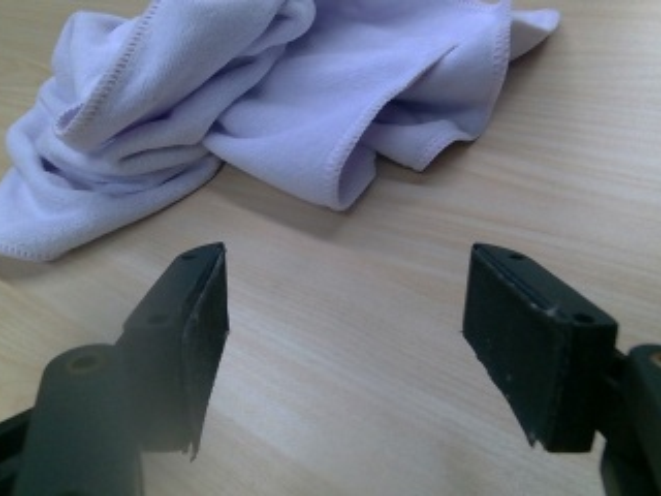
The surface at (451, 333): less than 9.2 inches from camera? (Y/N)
Y.
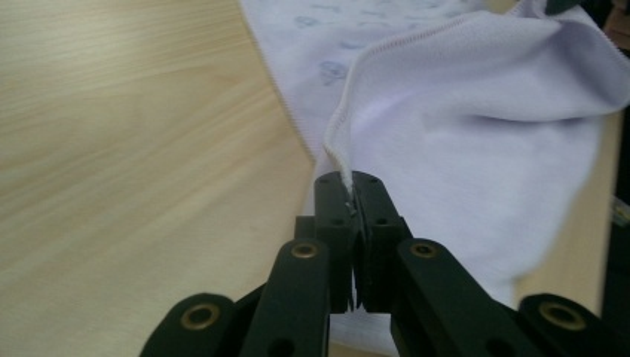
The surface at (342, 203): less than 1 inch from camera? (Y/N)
N.
